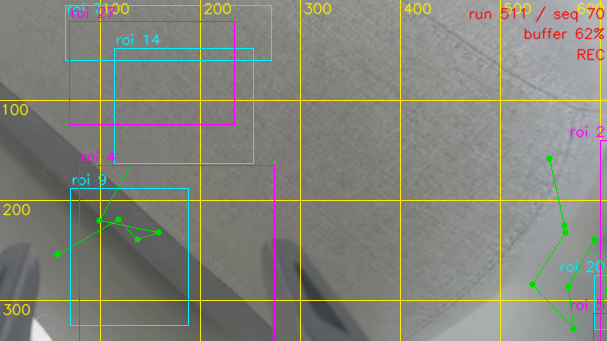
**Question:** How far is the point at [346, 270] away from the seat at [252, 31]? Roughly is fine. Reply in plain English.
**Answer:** The estimated distance from the seat at [252, 31] to the point at [346, 270] is 0.16 metres.

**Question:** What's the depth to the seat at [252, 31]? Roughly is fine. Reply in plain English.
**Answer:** The picture puts the seat at [252, 31] at a depth of 0.34 metres.

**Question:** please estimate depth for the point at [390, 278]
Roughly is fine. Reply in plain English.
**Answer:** The picture puts the point at [390, 278] at a depth of 0.36 metres.

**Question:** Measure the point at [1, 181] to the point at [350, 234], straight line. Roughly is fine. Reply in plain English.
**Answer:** Going straight from the point at [1, 181] to the point at [350, 234] covers 0.35 metres.

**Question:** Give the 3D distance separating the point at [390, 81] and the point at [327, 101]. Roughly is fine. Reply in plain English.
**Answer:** A straight line from the point at [390, 81] to the point at [327, 101] would be 0.03 metres long.

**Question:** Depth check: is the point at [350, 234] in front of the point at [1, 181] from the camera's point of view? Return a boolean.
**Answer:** true

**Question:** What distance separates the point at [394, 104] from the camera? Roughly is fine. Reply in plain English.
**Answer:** The point at [394, 104] sits 0.33 metres from the camera.

